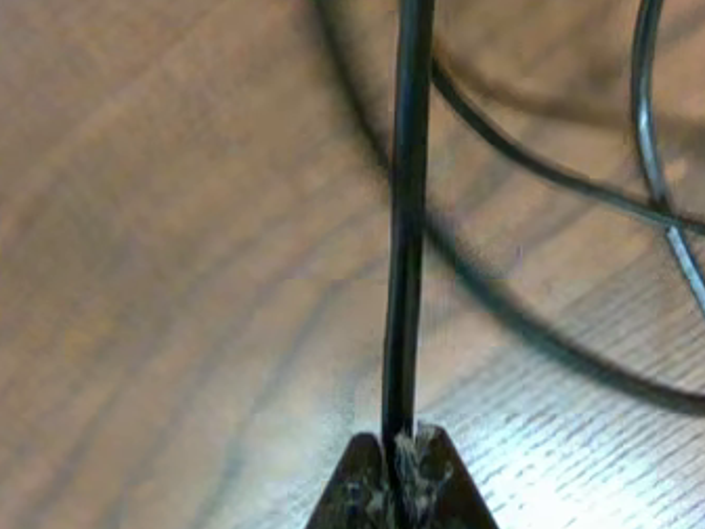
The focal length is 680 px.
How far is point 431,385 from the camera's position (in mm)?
203

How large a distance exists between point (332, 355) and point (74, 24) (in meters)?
0.119

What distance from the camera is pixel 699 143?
0.183m

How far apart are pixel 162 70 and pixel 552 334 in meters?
0.134

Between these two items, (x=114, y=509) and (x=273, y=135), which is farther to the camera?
(x=114, y=509)

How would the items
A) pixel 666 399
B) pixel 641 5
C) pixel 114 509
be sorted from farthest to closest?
pixel 114 509
pixel 666 399
pixel 641 5

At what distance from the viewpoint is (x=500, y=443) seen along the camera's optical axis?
0.674 ft

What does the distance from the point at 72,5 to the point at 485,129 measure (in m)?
0.119

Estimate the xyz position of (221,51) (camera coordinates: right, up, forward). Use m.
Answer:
(-0.036, 0.059, 0.189)

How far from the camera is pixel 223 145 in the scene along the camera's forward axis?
0.637ft

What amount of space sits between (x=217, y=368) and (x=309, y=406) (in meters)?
0.030

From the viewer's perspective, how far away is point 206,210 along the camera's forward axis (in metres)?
0.198

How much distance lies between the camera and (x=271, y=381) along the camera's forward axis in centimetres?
20.8

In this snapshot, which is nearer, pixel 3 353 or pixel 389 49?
pixel 389 49

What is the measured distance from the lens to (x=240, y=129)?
193 millimetres

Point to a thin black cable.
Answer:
(412, 150)

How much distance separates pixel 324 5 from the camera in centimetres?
18.3

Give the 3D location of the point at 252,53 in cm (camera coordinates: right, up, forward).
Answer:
(-2.7, 5.8, 18.8)
